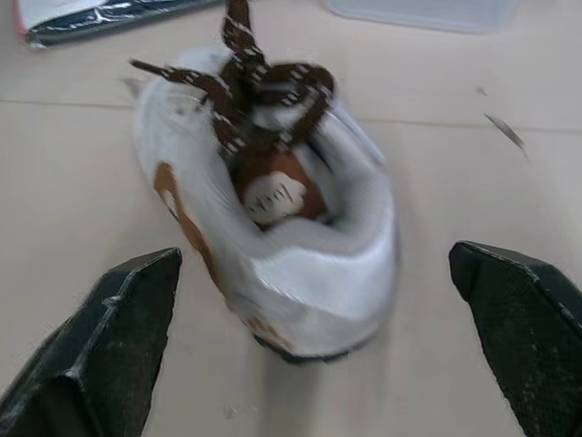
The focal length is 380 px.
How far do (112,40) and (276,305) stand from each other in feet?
0.762

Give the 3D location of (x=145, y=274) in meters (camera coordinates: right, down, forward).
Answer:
(-0.031, 0.012, 0.079)

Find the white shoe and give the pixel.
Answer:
(267,226)

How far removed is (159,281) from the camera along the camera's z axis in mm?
86

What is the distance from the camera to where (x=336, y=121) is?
0.119m

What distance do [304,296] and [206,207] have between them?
1.56 inches

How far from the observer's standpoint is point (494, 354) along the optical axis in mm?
82

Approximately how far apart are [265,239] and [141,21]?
22.9cm

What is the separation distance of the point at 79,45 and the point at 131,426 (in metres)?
0.253

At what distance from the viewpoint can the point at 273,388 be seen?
11.2 centimetres

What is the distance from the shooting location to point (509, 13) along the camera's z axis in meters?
0.230

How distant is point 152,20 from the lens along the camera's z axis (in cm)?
25.3

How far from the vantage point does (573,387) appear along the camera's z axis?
2.42 inches

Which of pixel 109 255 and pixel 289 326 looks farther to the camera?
pixel 109 255

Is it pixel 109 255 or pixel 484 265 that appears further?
pixel 109 255

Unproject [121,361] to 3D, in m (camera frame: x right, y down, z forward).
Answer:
(-0.031, 0.026, 0.067)

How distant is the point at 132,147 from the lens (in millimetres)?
178
